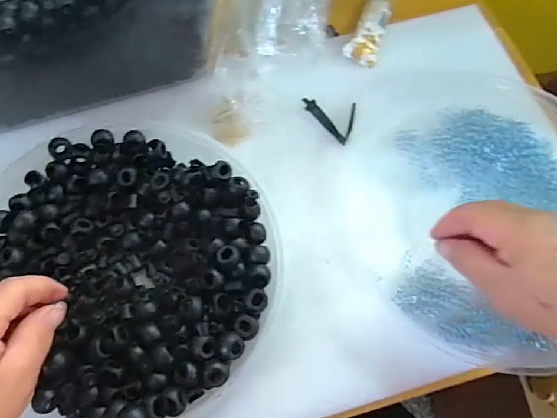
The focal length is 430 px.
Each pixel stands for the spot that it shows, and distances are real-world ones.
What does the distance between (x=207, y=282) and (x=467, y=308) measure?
198 mm

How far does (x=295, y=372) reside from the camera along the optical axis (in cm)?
34.0

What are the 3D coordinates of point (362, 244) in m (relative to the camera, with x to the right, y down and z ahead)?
(0.066, 0.028, 0.352)

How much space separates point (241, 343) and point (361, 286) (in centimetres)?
11.1

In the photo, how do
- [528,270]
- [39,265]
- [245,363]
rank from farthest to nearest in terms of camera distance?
[245,363], [39,265], [528,270]

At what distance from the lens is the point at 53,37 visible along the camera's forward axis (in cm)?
30.3

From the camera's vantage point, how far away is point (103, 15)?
309 mm

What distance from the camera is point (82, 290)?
0.305 metres

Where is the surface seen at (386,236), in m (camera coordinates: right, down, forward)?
(0.086, 0.022, 0.359)

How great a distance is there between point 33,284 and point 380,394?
0.817 feet

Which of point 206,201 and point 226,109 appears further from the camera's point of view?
point 226,109

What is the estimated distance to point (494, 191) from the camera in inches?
15.16

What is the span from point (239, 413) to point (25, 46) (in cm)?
31.8

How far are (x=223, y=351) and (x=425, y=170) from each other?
23.4cm

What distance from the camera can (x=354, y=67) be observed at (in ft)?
1.417

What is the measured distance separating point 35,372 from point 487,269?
27.6 cm

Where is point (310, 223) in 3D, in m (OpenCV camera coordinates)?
(0.025, 0.012, 0.360)

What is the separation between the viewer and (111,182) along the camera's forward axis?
1.112 ft

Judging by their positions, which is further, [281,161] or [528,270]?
[281,161]

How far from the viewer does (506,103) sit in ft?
1.357

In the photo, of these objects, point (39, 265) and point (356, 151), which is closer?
point (39, 265)

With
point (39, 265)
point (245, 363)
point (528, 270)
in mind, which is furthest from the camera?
point (245, 363)

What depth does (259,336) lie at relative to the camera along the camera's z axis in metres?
0.348
